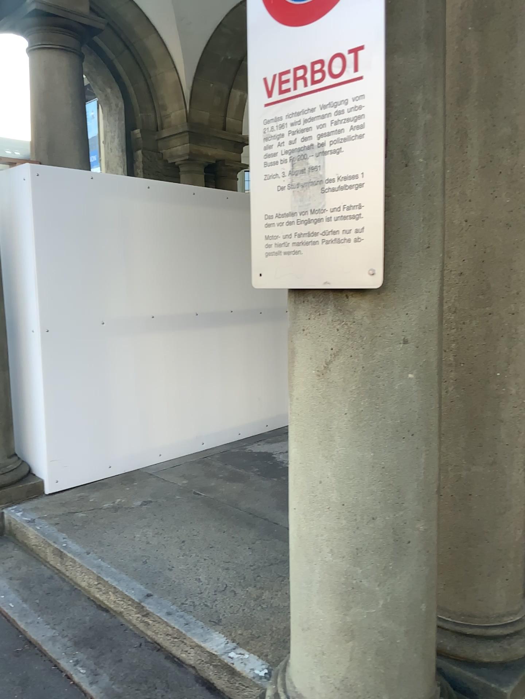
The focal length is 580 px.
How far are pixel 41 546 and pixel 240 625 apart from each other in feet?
4.48

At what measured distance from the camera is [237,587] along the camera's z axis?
2.63 metres

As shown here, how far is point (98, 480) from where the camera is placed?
4016 millimetres

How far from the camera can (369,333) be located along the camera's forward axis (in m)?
1.39

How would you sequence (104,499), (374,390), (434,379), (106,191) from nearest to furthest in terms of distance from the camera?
(374,390) < (434,379) < (104,499) < (106,191)

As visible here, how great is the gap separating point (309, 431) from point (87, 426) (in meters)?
2.82

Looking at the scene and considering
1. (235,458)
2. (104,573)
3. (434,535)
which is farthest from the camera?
(235,458)

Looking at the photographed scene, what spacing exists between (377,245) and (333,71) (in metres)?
0.41

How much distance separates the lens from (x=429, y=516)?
1.48m

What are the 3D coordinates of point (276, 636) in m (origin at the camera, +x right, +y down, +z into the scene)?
(0.06, 1.16, 2.28)

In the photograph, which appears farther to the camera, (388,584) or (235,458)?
(235,458)

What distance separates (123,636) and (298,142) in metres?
2.19

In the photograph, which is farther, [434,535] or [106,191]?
[106,191]

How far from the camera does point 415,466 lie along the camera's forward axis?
1451 mm

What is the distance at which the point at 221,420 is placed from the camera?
16.0 feet

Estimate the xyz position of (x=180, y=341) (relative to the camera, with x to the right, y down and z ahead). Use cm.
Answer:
(-63, 0, 451)

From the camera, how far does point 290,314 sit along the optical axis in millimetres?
1486

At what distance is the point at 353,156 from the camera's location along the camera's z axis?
51.2 inches

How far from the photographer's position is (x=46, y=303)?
146 inches

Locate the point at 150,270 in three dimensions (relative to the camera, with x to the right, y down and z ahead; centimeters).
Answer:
(-81, -52, 425)

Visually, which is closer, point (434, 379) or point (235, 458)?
point (434, 379)

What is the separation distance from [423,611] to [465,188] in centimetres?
127

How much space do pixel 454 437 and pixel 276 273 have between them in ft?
3.08
